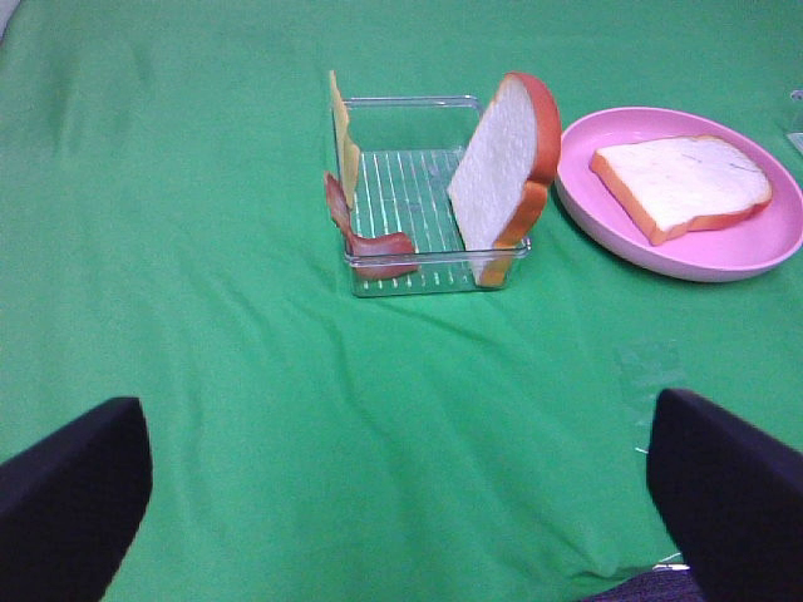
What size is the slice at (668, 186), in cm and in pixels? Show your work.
Actual span ≈ 12.9 cm
Endpoints: (618, 199), (756, 164)
Span in pixels = √((756 - 618)² + (199 - 164)²) = 142 px
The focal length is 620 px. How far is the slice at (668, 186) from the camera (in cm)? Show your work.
Distance from the camera = focal length · actual span / span in pixels = 620 · 12.9 / 142 = 56.3 cm
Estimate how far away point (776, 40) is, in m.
0.766
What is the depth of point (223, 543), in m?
0.343
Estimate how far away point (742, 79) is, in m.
0.700
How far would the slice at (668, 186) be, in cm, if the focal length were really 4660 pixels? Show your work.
Distance from the camera = focal length · actual span / span in pixels = 4660 · 12.9 / 142 = 423.3 cm
